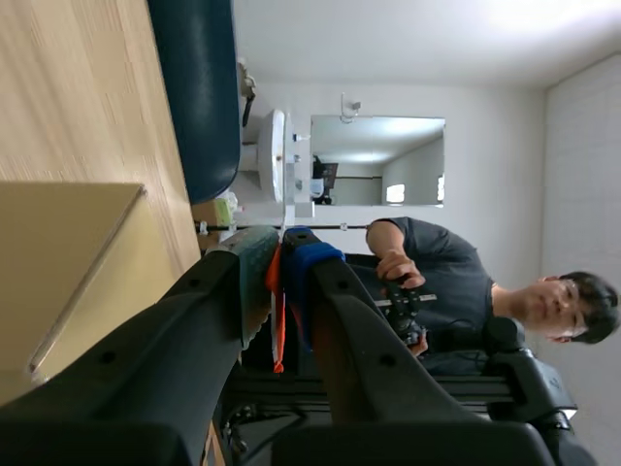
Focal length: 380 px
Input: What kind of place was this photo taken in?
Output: An indoor room with white walls
Input: How far is the spot at (x=136, y=168) from me, looking through this camera? (Unit: inches)
Output: ~15.2 inches.
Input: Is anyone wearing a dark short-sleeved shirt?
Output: Yes, someone in the room is wearing a dark short-sleeved shirt.
Input: What distance separates the person at (x=456, y=282) from the camera? (Unit: inches)
Output: ~40.1 inches.
Input: I want to know how far the spot at (x=598, y=124) is from the camera. (Unit: inches)
Output: ~78.9 inches.
Input: Check whether the spot at (x=443, y=317) lies at a greater depth than the spot at (x=169, y=395). (Y/N)
Output: Y.
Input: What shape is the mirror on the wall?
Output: The mirror is rectangular.
